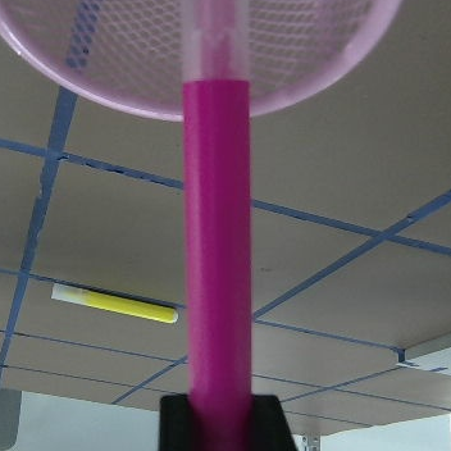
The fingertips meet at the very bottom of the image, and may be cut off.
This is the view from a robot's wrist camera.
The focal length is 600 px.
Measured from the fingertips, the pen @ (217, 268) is 5.3 centimeters away.
